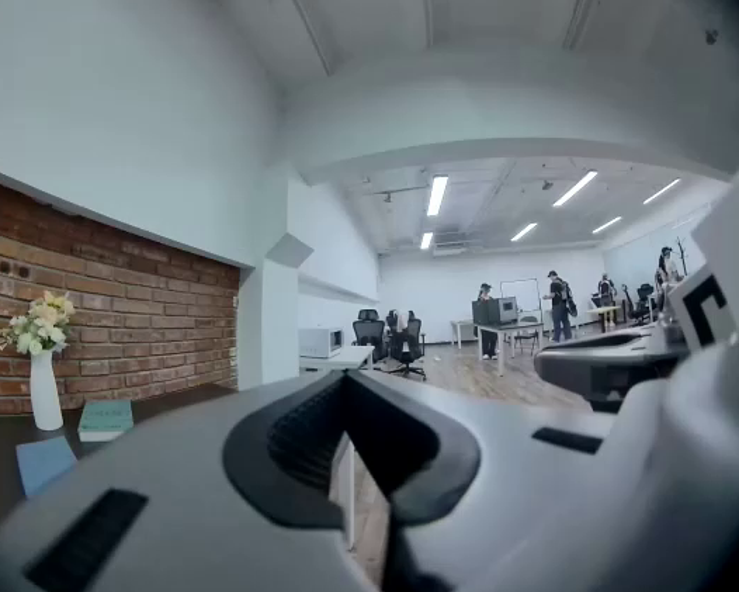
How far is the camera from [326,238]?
2.077 metres

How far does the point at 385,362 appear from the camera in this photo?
3586mm

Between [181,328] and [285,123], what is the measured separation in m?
1.537

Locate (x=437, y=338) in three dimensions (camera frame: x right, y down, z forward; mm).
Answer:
(1701, 1061, 5284)

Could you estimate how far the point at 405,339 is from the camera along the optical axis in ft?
10.146

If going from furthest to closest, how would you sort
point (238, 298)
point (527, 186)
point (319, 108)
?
point (527, 186), point (319, 108), point (238, 298)

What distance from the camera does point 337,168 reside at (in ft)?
3.876

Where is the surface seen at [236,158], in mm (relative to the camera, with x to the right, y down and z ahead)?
(-674, -708, 827)

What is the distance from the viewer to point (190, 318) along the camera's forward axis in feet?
2.451

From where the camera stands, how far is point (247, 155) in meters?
0.912

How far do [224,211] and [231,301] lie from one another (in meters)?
0.483

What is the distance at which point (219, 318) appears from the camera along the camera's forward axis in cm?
92.1

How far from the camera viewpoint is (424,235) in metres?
4.531

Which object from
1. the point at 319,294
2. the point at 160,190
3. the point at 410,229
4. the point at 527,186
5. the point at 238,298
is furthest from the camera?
the point at 410,229

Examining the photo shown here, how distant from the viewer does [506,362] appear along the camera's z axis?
352.2 cm

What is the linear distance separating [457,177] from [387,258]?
285.4cm

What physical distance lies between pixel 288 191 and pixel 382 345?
255.2cm

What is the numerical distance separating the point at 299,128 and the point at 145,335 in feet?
5.014

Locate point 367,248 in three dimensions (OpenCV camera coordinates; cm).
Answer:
(-3.3, -95.1, 416.7)

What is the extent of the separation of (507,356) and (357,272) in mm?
3346

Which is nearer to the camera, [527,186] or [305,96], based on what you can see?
[305,96]

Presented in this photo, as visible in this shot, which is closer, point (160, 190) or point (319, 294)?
point (160, 190)

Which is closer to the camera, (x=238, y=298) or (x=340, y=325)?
(x=238, y=298)
